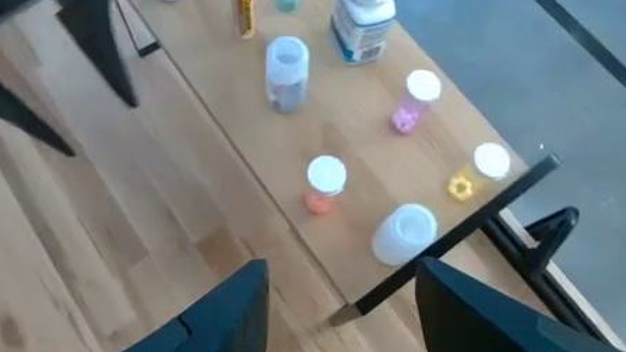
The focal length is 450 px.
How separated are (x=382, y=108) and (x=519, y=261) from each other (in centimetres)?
25.0

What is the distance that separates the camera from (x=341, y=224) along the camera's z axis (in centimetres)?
36.0

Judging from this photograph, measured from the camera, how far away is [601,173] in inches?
60.39

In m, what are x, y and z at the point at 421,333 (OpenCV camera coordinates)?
(0.116, 0.169, 0.480)

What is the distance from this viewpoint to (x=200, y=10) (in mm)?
425

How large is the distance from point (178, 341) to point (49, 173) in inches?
20.51

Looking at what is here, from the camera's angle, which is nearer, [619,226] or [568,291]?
[568,291]

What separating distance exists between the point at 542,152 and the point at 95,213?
146.0cm

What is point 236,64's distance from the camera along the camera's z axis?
1.335 feet

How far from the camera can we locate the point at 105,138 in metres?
0.527

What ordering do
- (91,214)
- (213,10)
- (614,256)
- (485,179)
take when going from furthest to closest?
1. (614,256)
2. (91,214)
3. (213,10)
4. (485,179)

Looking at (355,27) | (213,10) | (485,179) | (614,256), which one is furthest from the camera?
(614,256)

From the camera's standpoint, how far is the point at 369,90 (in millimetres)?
411

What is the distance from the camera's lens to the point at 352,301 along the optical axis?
0.337m

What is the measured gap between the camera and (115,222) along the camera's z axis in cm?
49.1

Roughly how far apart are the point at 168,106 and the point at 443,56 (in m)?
1.330

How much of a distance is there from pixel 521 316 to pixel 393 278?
0.833ft

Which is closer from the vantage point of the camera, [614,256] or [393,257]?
[393,257]

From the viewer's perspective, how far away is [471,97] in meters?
1.602

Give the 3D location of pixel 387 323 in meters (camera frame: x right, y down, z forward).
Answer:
(0.080, 0.159, 0.481)

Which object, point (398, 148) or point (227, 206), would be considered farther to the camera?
point (227, 206)

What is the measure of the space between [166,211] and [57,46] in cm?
26.2

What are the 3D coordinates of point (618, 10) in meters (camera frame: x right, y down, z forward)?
(1.202, -0.651, 1.820)
